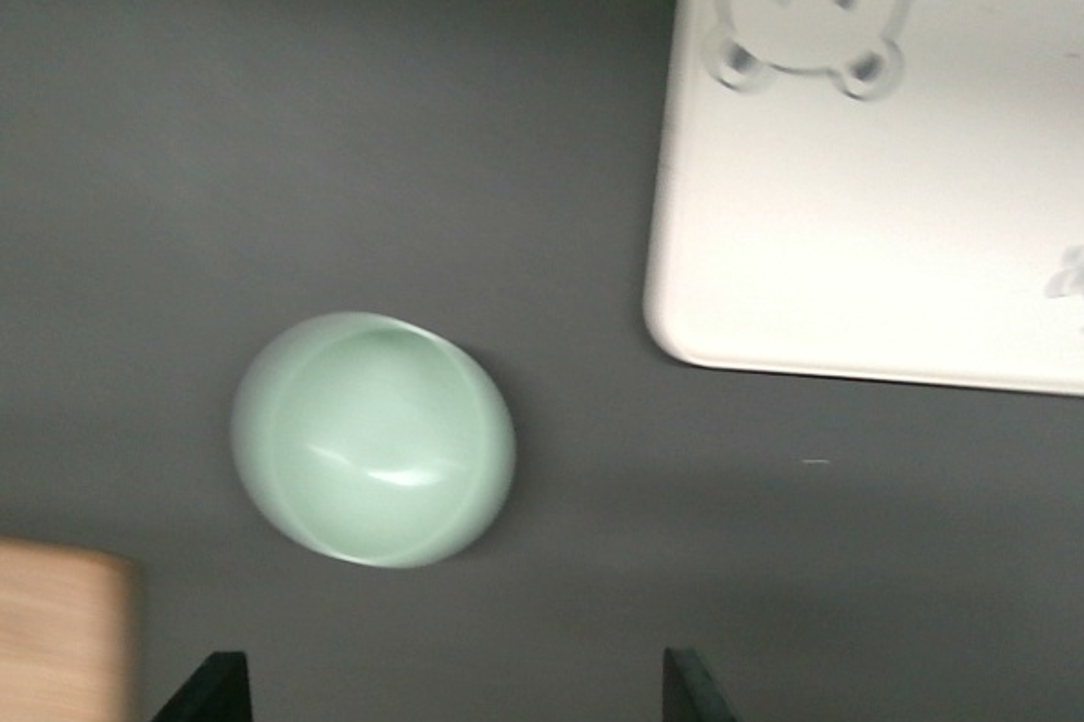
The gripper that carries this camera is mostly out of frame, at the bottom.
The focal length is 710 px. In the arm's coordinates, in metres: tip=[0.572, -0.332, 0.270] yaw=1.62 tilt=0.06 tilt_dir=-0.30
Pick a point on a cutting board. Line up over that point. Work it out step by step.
Cutting board: at (19, 622)
Spot straight below the gripper: (494, 478)
Offset right in the image ≈ -0.306 m
Offset up in the image ≈ -0.098 m
Image right, in the arm's axes = (cos(yaw), sin(yaw)) = (cos(1.62), sin(1.62)) = (-0.049, 0.999)
Image up, in the arm's axes = (-sin(yaw), cos(yaw)) = (-0.999, -0.049)
Move = offset right × image right + offset up × image up = -0.306 × (-0.049, 0.999) + (-0.098) × (-0.999, -0.049) = (0.113, -0.301) m
New position = tip + move = (0.572, -0.332) + (0.113, -0.301) = (0.685, -0.633) m
Distance to move = √(0.113² + (-0.301)²) = 0.322 m
Already lined up (within 0.02 m)? 0.322 ≥ 0.02, so no
